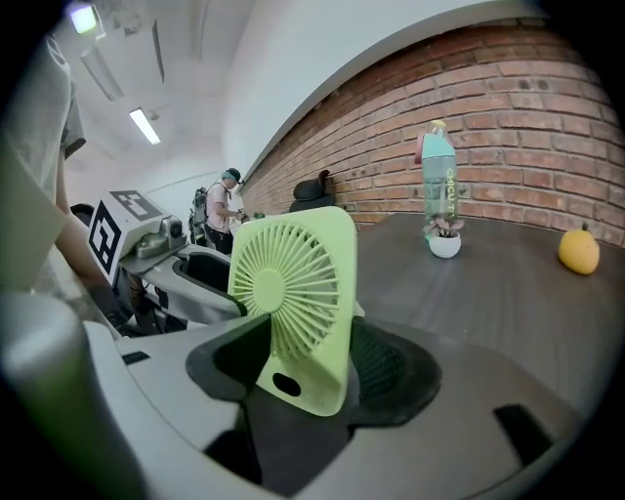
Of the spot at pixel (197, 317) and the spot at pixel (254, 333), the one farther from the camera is the spot at pixel (197, 317).
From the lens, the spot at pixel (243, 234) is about 12cm away.
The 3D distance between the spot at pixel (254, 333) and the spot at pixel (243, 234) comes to 8cm.
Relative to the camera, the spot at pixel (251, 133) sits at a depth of 133cm.
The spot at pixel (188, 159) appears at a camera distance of 278cm.
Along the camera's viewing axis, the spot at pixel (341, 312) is 8cm out.
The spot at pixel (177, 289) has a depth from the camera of 10cm.
